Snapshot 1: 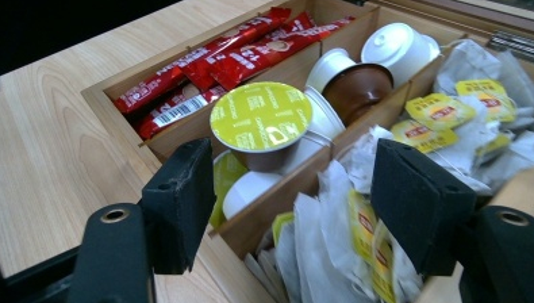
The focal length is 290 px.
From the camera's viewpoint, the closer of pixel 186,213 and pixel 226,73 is pixel 186,213.
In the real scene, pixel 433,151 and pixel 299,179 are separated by 7.6 centimetres, point to point.
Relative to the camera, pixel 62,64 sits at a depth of 36.9 centimetres.
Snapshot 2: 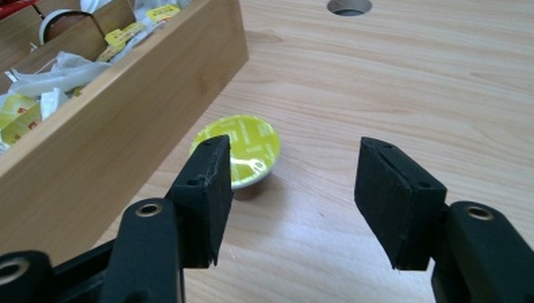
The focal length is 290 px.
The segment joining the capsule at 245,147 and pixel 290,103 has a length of 8.6 centimetres.
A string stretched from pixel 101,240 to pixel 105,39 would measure 14.9 centimetres.
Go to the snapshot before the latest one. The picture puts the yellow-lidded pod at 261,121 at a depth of 14.7 centimetres.
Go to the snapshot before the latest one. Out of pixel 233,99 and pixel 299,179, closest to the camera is pixel 299,179.
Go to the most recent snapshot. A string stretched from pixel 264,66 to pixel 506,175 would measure 20.3 centimetres.
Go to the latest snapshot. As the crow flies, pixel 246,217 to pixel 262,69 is 14.8 centimetres.
